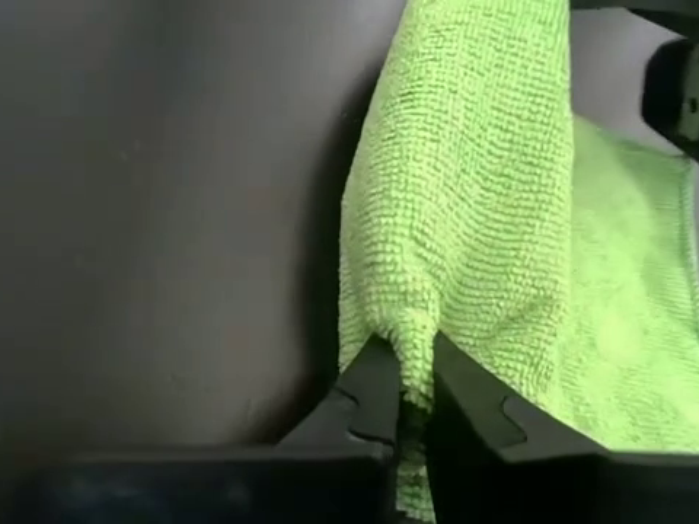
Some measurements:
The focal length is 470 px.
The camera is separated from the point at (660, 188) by 19.7 cm.
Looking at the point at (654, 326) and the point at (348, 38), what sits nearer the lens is the point at (348, 38).
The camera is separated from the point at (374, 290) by 9.8 cm.
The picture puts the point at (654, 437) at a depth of 14.9 cm.
